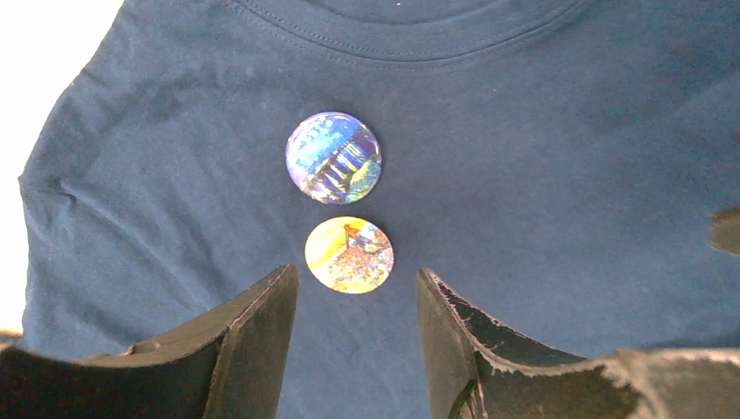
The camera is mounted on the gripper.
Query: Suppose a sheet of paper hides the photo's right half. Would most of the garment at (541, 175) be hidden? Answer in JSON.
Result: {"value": "yes"}
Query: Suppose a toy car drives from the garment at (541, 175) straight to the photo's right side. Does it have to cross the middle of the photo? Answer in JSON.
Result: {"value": "no"}
